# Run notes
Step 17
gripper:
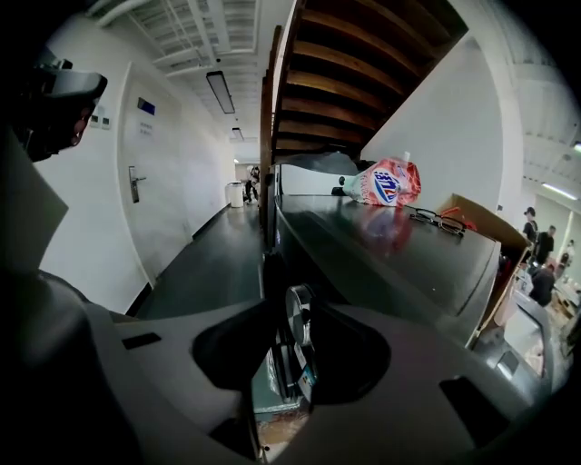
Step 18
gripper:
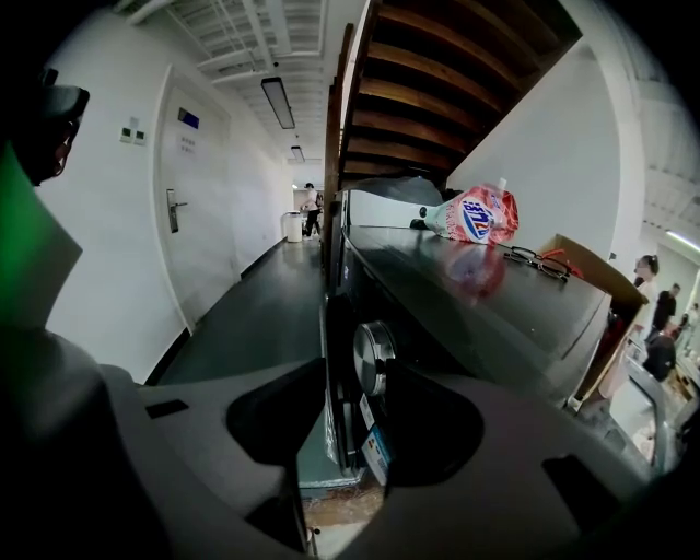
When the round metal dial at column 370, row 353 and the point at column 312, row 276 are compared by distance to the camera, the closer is the round metal dial at column 370, row 353.
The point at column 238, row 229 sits 198.8 cm from the camera.
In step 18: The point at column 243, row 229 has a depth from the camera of 212.0 cm.
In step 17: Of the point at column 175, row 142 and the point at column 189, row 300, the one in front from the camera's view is the point at column 189, row 300.
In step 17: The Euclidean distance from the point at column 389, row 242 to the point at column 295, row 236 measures 11.8 cm.
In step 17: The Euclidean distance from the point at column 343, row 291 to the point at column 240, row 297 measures 117.5 cm.
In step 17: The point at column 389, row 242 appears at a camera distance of 14.7 cm.
